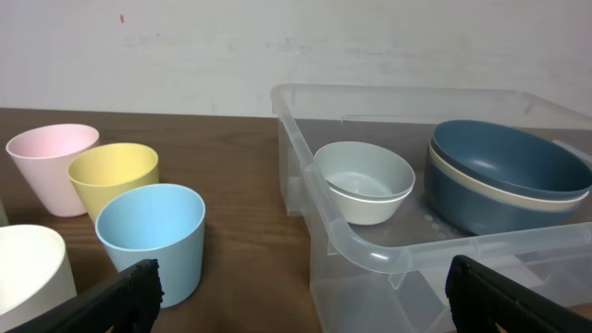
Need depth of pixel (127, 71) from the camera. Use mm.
535

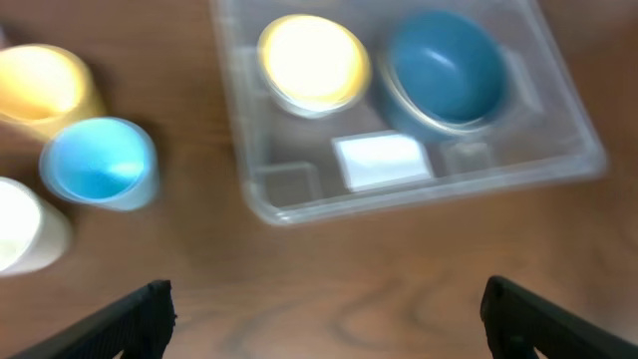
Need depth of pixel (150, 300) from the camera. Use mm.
77

